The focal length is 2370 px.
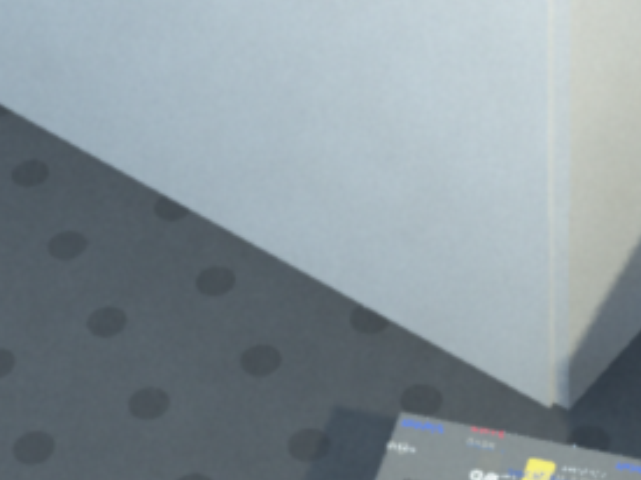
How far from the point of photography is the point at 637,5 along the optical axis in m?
0.83

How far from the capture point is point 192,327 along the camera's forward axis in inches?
39.11

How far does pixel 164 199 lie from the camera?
3.432 feet

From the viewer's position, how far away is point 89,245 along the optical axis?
3.379 feet
